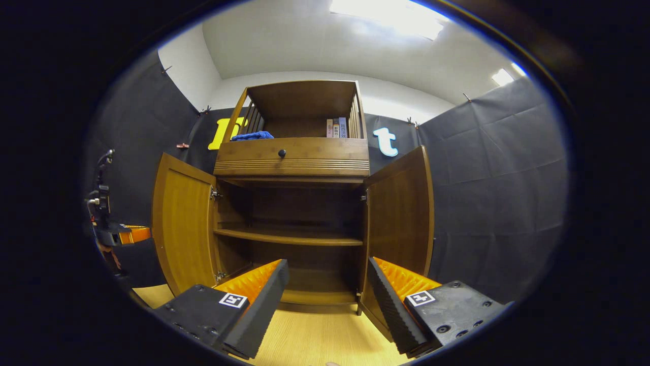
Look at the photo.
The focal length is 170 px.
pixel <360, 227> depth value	56.6cm
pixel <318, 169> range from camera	51.5cm
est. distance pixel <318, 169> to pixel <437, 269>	113.6cm
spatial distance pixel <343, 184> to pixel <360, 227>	18.7cm
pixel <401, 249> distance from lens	28.5cm
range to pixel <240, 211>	68.0cm
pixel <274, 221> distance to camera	80.1cm
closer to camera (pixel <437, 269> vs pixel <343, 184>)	Pixel <343, 184>
